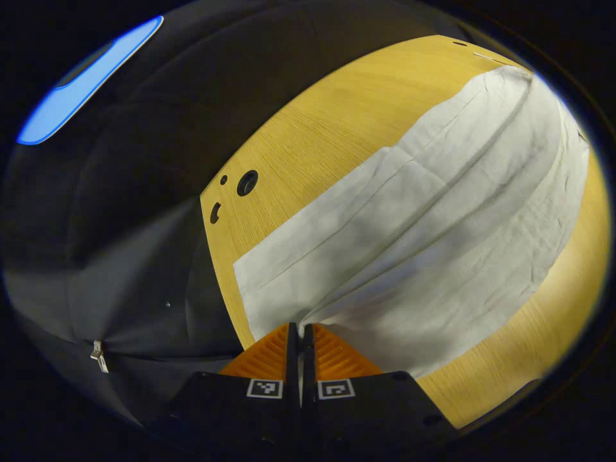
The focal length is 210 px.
[request] what's the real distance the spot at pixel (404, 104) to the spot at pixel (362, 129)
Report lengths in meters.
[reply] 0.088 meters.
[request] Which is closer: the spot at pixel (225, 258), the spot at pixel (362, 129)?
[reply] The spot at pixel (362, 129).
[request] Under 0.69 meters from the camera, the spot at pixel (305, 161)? Answer yes or no.
[reply] Yes.
